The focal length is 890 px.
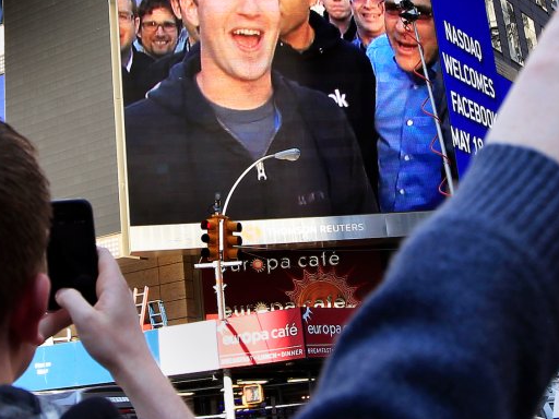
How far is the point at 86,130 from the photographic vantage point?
95.1ft

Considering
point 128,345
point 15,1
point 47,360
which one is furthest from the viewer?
point 15,1

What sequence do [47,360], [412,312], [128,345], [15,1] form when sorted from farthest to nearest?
[15,1]
[47,360]
[128,345]
[412,312]

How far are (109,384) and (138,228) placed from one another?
469cm

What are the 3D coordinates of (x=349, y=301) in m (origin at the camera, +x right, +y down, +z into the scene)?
(2.30, 3.02, 29.00)

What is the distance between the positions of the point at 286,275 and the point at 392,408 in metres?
28.6

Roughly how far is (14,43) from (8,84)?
146 centimetres

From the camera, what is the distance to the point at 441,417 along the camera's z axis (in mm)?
650

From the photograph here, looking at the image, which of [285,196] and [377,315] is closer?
[377,315]

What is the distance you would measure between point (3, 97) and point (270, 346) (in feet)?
49.6

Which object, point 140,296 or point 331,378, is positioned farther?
point 140,296

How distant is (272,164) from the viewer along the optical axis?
1100 inches

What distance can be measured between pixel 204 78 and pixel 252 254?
5.91m

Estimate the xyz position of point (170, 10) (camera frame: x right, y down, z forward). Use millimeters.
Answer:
(-3519, -6453, 28801)

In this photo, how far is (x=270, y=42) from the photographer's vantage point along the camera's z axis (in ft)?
96.3

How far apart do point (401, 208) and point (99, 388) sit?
1097 cm

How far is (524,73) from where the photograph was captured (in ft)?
2.65

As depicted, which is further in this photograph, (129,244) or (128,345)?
(129,244)

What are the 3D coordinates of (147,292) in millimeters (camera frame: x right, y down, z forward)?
(-4324, 2746, 29158)

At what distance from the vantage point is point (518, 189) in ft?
2.37

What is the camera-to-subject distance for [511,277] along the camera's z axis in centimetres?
68

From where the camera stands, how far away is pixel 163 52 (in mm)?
28619

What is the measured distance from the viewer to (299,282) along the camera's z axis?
29105mm
